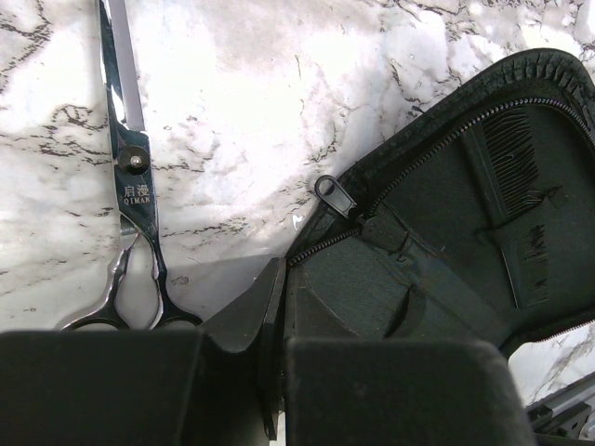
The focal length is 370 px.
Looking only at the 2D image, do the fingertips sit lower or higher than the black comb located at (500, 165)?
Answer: lower
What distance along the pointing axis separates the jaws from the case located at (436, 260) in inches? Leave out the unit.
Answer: 1.2
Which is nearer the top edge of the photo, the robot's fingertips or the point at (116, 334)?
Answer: the robot's fingertips
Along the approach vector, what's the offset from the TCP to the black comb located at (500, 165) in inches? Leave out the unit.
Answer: 1.6
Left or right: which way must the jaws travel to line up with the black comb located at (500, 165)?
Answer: right
